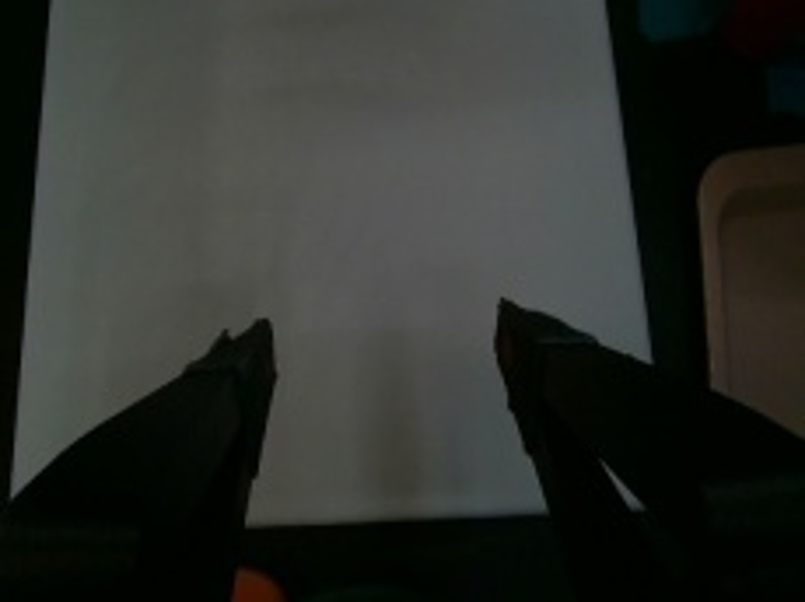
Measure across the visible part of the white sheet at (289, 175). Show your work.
True size ≈ 26.2 cm
Endpoints: (40, 175), (624, 175)
Size in the image = 624 - 40 = 584 px
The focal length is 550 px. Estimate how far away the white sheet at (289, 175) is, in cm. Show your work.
Distance from the camera = focal length × true size / size in the image = 550 × 26.2 / 584 = 24.7 cm
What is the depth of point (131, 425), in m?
0.093
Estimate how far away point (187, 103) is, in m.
0.255
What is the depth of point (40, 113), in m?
0.263
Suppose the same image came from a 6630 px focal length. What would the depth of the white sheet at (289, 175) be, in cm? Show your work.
Distance from the camera = focal length × true size / size in the image = 6630 × 26.2 / 584 = 297.4 cm
